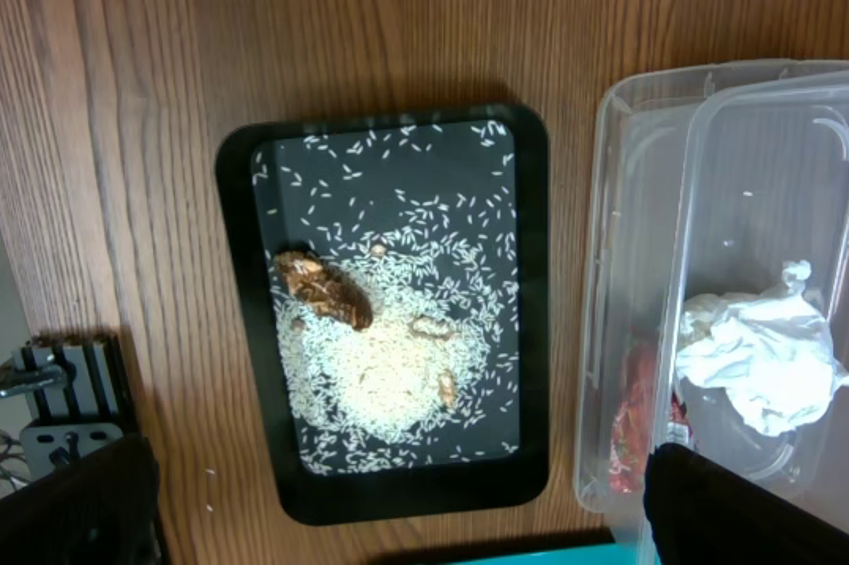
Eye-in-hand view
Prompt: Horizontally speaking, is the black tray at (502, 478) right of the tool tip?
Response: yes

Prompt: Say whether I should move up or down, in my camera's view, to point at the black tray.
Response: down

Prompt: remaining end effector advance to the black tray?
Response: around 217 millimeters

